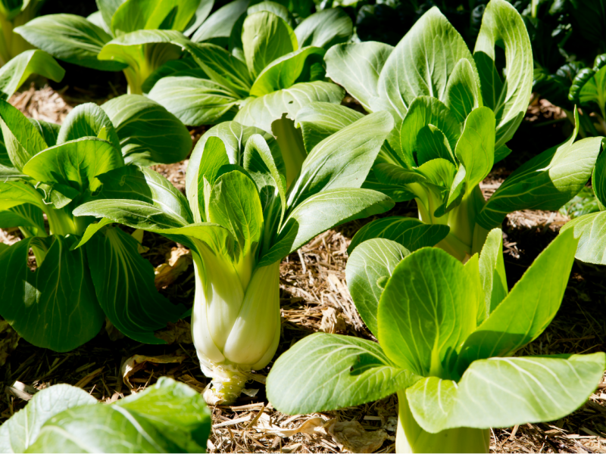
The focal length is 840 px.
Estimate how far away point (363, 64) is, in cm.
74.7
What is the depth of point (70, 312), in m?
0.637
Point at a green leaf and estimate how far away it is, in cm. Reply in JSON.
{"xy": [333, 375], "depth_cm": 49.8}
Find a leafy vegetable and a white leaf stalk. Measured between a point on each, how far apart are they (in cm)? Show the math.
Leafy vegetable: pixel (247, 230), depth ~ 59.2 cm
White leaf stalk: pixel (232, 321), depth ~ 60.6 cm
Offset across the image ~ 6.7 cm
Depth offset = 60.6 - 59.2 = 1.4 cm
Straight-line distance = sqrt(offset across the image**2 + depth offset**2) = sqrt(6.7**2 + 1.4**2) = 6.8 cm
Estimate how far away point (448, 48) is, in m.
0.704
